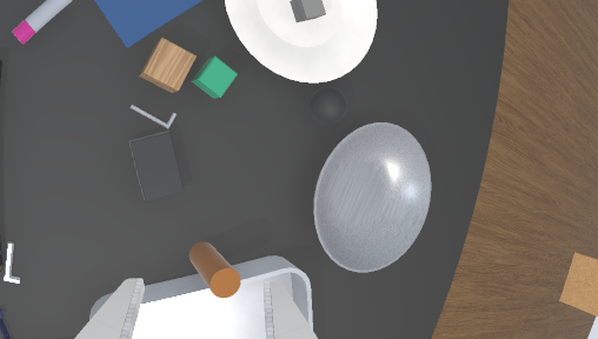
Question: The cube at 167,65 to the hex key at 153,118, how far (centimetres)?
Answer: The distance is about 6.1 cm.

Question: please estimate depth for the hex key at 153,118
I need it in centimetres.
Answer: That's 38.2 cm.

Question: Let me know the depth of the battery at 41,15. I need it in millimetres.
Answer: Approximately 301 mm.

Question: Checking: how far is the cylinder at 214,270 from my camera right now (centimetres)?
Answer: I'd estimate 35.5 cm.

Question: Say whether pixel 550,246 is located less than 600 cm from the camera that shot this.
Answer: yes

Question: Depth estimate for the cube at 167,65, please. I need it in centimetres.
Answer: Its depth is about 34.9 cm.

